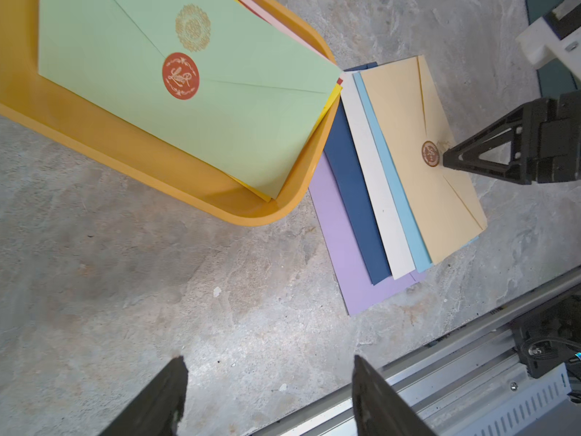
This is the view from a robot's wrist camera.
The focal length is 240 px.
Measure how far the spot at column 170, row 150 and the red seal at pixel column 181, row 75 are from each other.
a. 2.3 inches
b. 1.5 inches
a. 2.3 inches
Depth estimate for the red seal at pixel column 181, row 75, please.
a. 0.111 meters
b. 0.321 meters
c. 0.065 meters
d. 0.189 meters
d. 0.189 meters
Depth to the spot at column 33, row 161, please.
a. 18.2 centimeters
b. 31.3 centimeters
a. 18.2 centimeters
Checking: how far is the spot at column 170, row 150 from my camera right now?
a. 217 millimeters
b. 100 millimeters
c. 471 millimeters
a. 217 millimeters
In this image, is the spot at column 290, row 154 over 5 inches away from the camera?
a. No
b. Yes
b. Yes
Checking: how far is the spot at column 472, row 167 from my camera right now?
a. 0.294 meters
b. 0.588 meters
a. 0.294 meters
